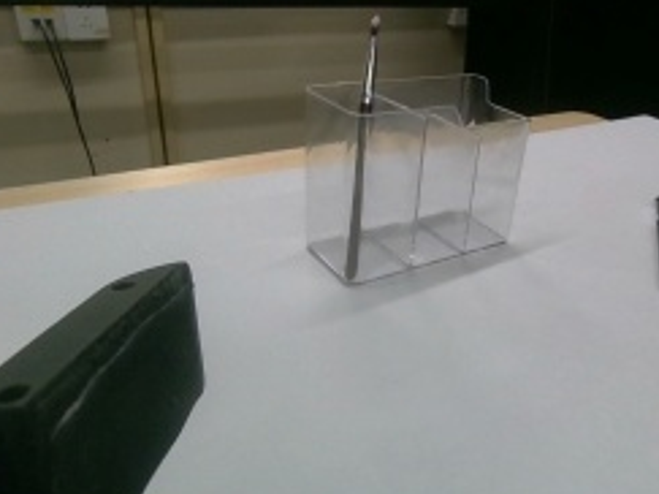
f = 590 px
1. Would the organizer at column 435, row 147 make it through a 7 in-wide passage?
Yes
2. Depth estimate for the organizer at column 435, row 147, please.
32.3 cm
